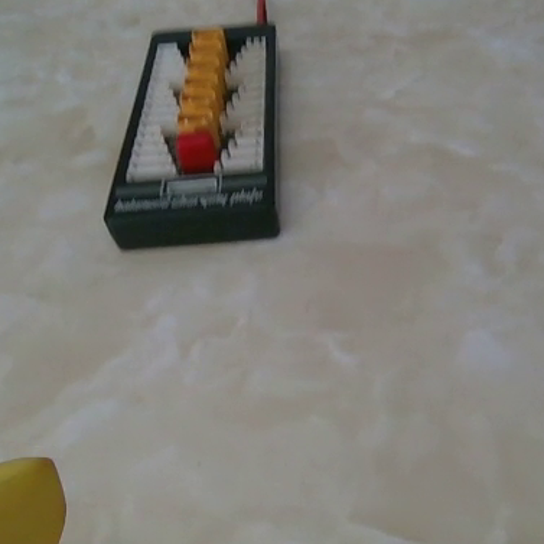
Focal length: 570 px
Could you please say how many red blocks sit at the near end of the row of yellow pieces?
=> One
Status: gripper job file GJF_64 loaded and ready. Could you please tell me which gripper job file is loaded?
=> GJF_64
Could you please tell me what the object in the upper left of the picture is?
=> A black connector board
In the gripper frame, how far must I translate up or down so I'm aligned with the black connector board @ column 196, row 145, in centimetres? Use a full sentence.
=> Relative to where the jaws point in the wrist view, the black connector board @ column 196, row 145 is 1.8 centimeters up.
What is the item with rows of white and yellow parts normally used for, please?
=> It is normally used to connect several batteries so they can be charged together.
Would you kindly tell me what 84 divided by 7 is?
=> 12
